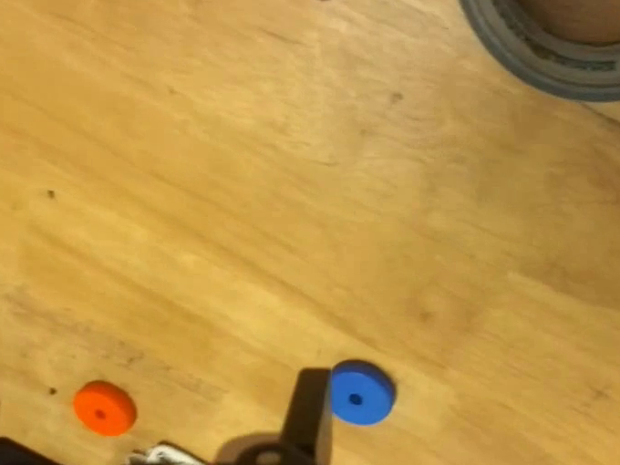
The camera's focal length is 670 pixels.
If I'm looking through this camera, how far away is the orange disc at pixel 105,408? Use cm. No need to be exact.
41 cm.
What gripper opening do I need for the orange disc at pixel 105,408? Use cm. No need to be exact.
4 cm.
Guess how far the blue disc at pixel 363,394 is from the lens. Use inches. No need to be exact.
14 in.
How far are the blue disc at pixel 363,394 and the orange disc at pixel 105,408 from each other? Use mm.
174 mm.
